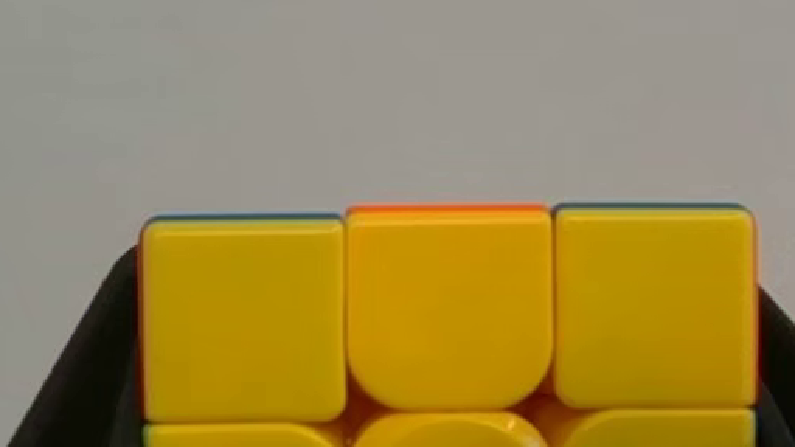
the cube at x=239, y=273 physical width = 2.0 centimetres
